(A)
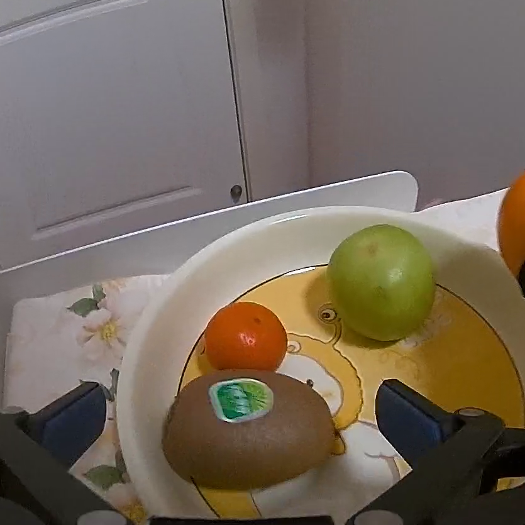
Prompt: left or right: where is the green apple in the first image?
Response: right

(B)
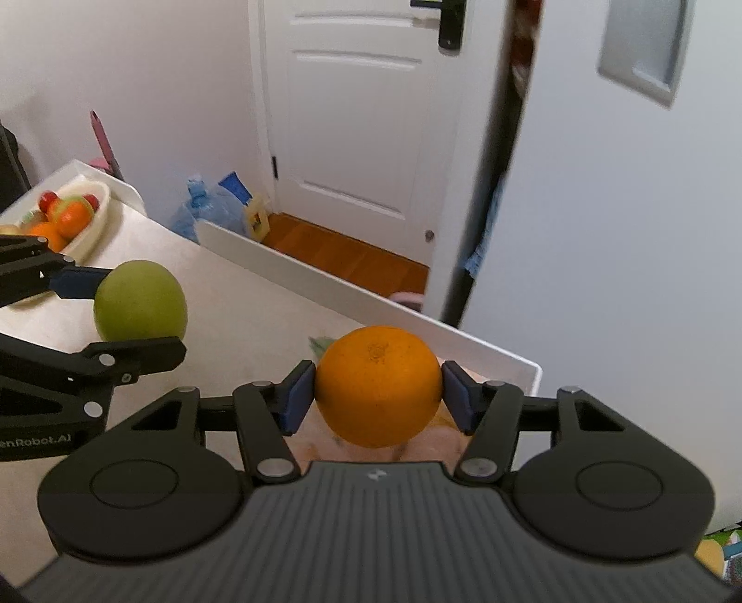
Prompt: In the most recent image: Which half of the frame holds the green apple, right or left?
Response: left

